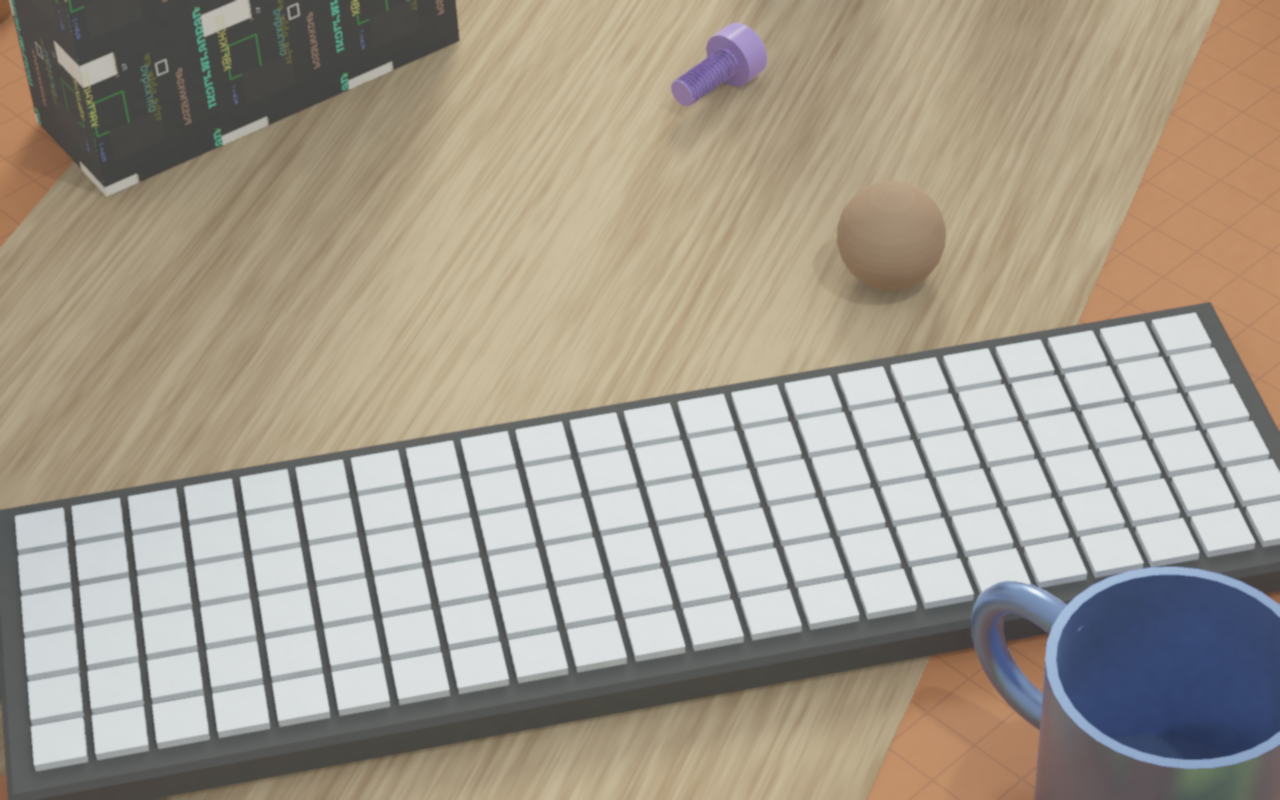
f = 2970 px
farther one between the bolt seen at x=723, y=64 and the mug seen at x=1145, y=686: the bolt
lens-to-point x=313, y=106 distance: 118.4 centimetres
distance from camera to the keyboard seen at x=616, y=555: 97.4 centimetres
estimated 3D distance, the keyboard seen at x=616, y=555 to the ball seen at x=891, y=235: 17.1 centimetres
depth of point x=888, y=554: 96.9 centimetres
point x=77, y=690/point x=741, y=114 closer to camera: point x=77, y=690
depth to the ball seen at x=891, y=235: 106.2 centimetres
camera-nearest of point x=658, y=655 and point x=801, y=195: point x=658, y=655
